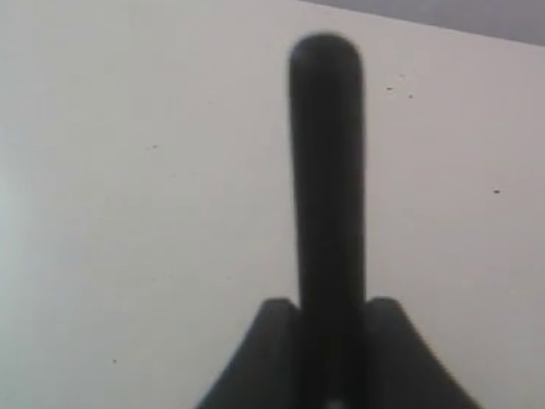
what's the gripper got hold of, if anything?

It looks to be holding a blurry dark rod with a rounded end.

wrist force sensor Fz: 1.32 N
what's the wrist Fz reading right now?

1.32 N

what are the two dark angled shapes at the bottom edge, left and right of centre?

Probably the gripper's fingers

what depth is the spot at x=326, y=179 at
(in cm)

9.1

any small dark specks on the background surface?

Yes, a few small dark specks are scattered across it.

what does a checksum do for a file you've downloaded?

It lets you check that the file wasn't corrupted or changed along the way.

